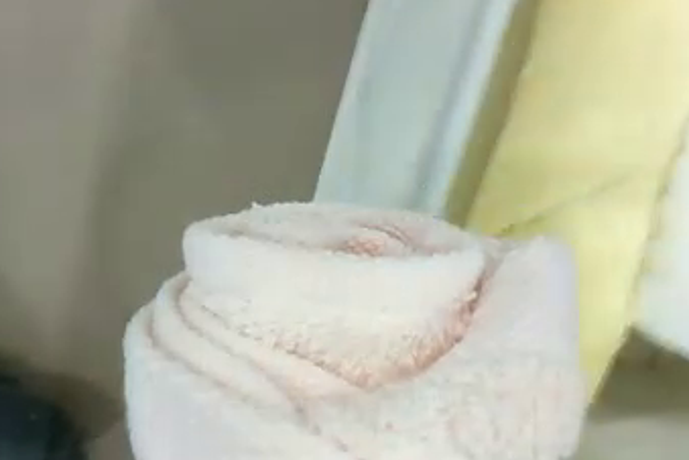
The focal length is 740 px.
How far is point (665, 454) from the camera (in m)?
0.30
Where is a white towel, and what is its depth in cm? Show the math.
Location: (354, 381)
Edges: (137, 459), (576, 439)
Apparent size = sqrt((576 - 137)^2 + (459 - 439)^2) = 439 px
Physical size: about 5.8 cm
Depth = focal length * physical size / apparent size = 740 * 5.8 / 439 = 9.8 cm
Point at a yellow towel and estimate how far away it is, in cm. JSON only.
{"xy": [620, 62], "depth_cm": 26.5}
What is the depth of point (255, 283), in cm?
9.2
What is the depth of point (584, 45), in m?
0.27
